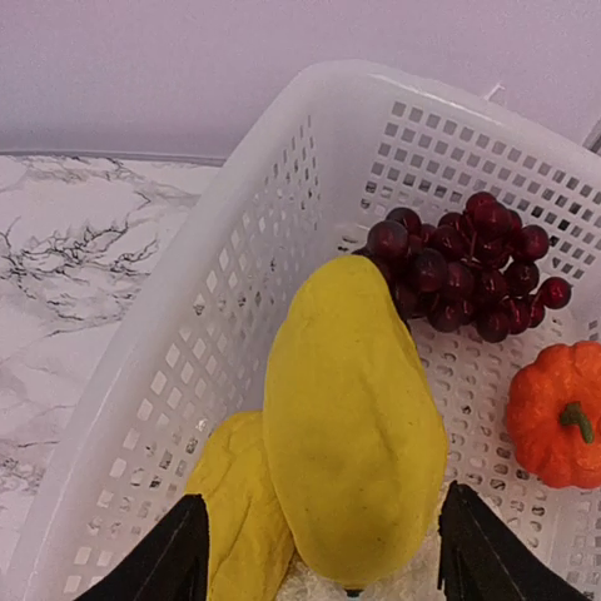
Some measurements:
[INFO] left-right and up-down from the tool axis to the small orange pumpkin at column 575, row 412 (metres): right: 0.120, down: 0.036
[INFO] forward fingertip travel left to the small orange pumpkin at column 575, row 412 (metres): 0.069
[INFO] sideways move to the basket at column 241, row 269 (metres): left: 0.031
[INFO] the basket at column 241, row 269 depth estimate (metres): 0.171
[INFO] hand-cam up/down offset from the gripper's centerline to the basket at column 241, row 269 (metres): up: 0.023
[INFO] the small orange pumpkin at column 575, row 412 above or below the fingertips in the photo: above
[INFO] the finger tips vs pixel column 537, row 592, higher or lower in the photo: higher
